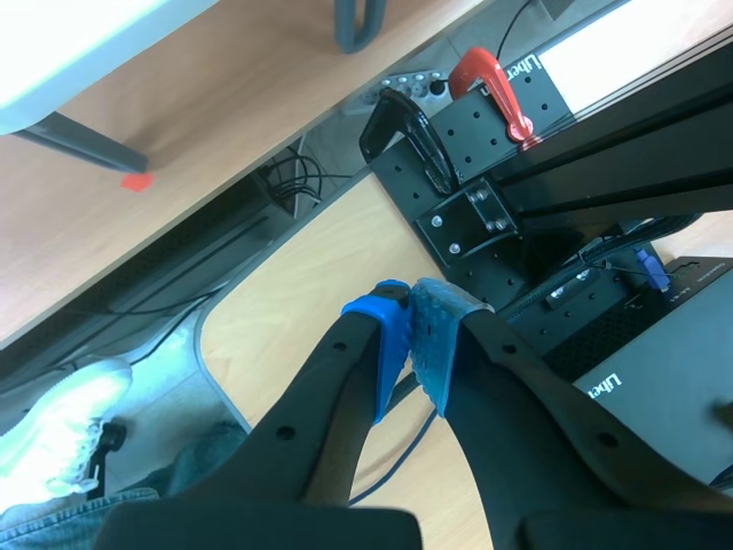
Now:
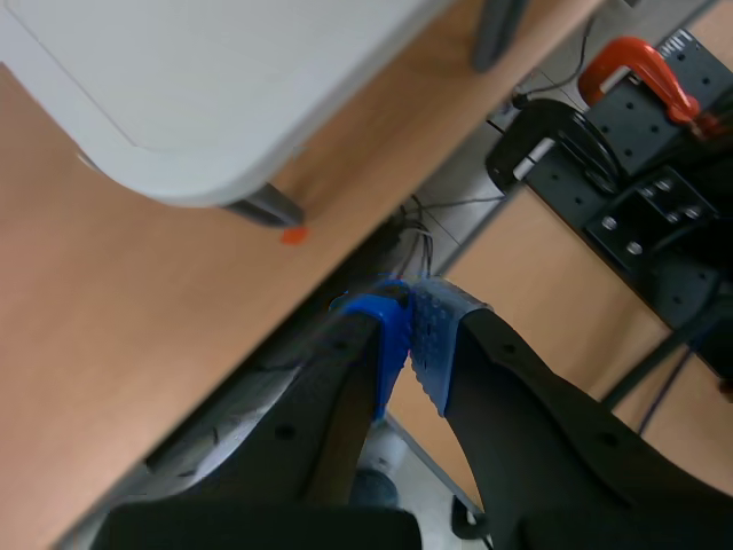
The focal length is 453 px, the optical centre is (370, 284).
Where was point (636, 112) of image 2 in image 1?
[480, 122]
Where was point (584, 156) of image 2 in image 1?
[426, 154]
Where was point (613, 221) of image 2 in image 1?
[440, 220]
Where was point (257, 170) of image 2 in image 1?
[20, 109]
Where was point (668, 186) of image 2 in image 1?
[483, 196]
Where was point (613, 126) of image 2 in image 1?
[457, 131]
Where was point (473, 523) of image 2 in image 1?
hidden
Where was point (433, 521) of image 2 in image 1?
hidden
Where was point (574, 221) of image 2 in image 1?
[408, 214]
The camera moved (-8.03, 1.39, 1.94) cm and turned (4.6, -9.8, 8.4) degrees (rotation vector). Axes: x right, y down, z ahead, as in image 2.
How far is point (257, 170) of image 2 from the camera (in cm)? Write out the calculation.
Match in image 1: (20, 109)
Lens distortion: small
With the camera's turn undone = (20, 109) rotated by (-4.6, 9.8, -8.4) degrees = (120, 206)
Shift in x = 120 - 257 = -137 px
Pixels from centre = 120 - 370 = -250 px
Depth = (focal length × move right - pixels from centre × move ahead) / shift = (453 × (-8.03) - (-250) × 1.94) / (-137) = (-3637.59 - (-485)) / (-137) = -3152.59 / (-137) = 23.0 cm
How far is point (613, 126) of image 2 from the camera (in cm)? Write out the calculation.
Match in image 1: (457, 131)
Lens distortion: small
With the camera's turn undone = (457, 131) rotated by (-4.6, 9.8, -8.4) degrees = (516, 148)
Shift in x = 516 - 613 = -97 px
Pixels from centre = 516 - 370 = 146 px
Depth = (focal length × move right - pixels from centre × move ahead) / shift = (453 × (-8.03) - 146 × 1.94) / (-97) = (-3637.59 - 283.24) / (-97) = -3920.83 / (-97) = 40.4 cm
